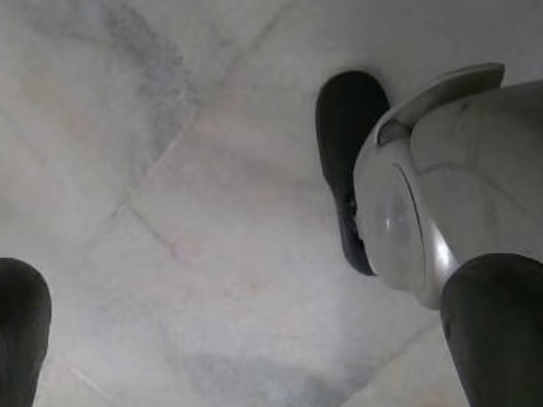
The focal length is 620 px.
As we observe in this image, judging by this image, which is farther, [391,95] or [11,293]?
[391,95]

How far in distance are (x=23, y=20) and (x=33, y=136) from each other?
0.107m

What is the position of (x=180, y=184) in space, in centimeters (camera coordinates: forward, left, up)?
(59.7, 9.0, 1.8)

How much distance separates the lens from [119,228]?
0.605 m

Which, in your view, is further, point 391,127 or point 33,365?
point 391,127

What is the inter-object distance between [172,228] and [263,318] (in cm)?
13.1

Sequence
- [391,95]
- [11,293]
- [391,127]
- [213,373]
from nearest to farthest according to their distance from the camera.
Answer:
[11,293]
[391,127]
[391,95]
[213,373]

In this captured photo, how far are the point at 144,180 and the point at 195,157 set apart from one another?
0.182 feet

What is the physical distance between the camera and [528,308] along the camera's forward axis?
0.085m

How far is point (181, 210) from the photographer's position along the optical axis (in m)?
0.602

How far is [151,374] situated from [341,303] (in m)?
0.214

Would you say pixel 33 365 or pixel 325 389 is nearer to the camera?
pixel 33 365

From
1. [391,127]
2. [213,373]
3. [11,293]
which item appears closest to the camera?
[11,293]

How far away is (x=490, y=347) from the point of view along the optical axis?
9.0 cm

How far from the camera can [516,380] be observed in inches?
3.29

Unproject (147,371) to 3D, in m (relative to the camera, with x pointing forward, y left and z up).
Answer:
(0.635, 0.133, -0.180)

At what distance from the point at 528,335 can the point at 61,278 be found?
1.946 ft

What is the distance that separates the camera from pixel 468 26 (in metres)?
0.570

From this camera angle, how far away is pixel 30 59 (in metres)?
0.572

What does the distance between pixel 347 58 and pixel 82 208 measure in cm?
29.0

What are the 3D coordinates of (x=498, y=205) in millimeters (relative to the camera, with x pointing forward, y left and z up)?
(180, -63, -1)

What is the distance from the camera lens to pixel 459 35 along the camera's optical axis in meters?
0.571

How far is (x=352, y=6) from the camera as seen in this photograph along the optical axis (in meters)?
0.566
